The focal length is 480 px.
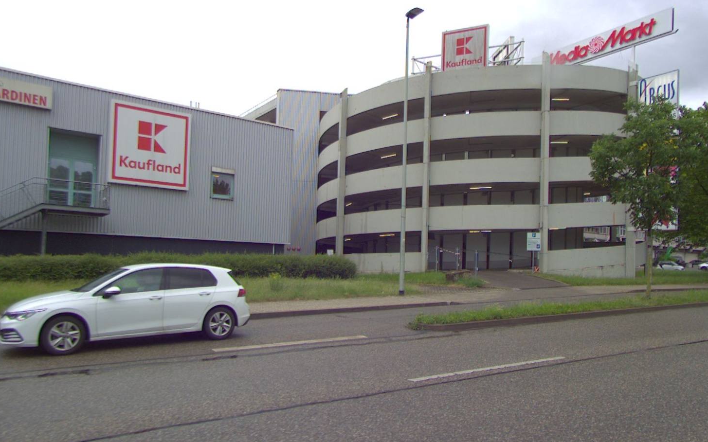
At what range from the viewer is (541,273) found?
92.3ft

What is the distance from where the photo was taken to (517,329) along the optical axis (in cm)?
1020

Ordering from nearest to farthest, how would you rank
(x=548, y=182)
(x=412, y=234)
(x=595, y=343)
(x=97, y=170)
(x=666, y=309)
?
(x=595, y=343) < (x=666, y=309) < (x=97, y=170) < (x=548, y=182) < (x=412, y=234)

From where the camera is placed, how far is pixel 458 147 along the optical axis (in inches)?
1396

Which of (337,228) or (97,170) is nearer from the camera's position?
(97,170)

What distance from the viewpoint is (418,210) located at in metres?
32.2

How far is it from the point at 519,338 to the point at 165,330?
653 cm

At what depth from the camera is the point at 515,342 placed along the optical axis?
8.46 meters

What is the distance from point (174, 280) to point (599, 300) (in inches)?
464

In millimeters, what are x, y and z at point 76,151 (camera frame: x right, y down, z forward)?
(-14055, -3356, 23807)

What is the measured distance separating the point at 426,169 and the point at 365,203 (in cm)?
1128

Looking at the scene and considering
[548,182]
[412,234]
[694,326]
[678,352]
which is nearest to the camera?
[678,352]

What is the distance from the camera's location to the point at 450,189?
35891mm

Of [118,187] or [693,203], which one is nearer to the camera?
[118,187]

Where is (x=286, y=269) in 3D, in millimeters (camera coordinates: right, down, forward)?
(-2978, 2048, 20760)

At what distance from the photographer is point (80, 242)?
22971 millimetres

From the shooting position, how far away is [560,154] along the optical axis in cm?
3729

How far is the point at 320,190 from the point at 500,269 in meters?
16.6

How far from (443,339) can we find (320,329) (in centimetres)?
257

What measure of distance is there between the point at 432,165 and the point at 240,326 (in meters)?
24.6

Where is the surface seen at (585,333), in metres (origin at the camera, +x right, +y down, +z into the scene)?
(4.52, 2.13, 9.49)

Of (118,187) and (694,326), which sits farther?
(118,187)

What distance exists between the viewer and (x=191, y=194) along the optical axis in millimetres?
26088
